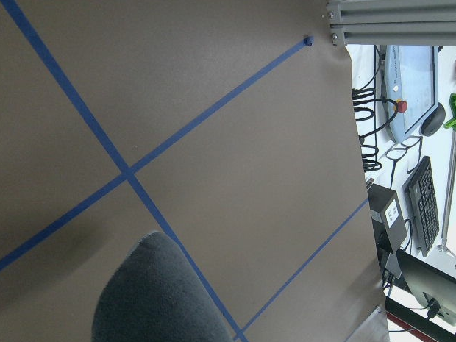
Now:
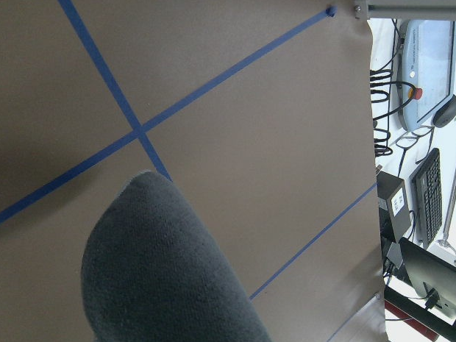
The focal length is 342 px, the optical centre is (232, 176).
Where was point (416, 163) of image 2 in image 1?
[408, 173]
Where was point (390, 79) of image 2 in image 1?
[374, 96]
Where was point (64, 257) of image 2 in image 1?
[60, 302]
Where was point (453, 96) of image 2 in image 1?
[439, 105]
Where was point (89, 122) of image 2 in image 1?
[77, 170]
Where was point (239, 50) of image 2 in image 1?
[221, 87]
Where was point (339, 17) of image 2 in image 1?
[317, 45]
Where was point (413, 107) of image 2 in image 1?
[400, 120]
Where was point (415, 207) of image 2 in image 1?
[410, 215]
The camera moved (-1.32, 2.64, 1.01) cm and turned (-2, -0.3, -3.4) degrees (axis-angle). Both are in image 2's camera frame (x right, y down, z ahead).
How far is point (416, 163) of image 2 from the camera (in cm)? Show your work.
In image 1: (408, 173)
Lens distortion: small
Corrected for the turn = (408, 173) rotated by (2, 0.3, 3.4) degrees = (411, 172)
Disparity in y = 172 - 163 = 9 px, too small to triangulate
Depth: about 104.9 cm
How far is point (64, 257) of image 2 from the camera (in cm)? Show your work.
In image 1: (60, 302)
Lens distortion: small
Corrected for the turn = (60, 302) rotated by (2, 0.3, 3.4) degrees = (58, 278)
Disparity in y = 278 - 257 = 21 px
Pixels from centre = 278 - 176 = 102 px
Depth = (focal length * move down - pixels from centre * move ahead) / disparity = (342 * 2.64 - 102 * 1.01) / 21 = (902.88 - 103.02) / 21 = 799.86 / 21 = 38.1 cm
